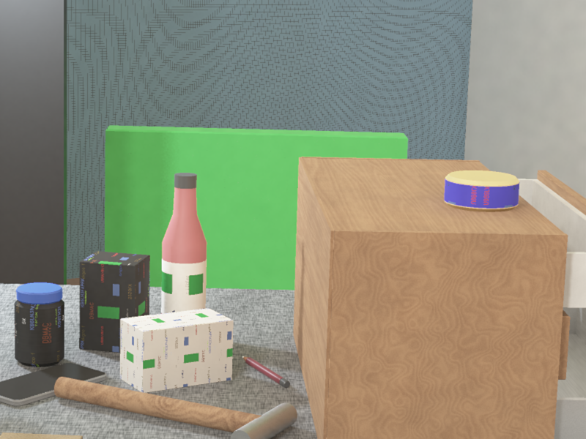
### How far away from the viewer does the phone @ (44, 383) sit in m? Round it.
1.8 meters, roughly.

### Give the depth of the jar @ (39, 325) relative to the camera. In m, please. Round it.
The depth is 1.9 meters.

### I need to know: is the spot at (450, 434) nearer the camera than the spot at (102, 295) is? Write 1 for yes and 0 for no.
1

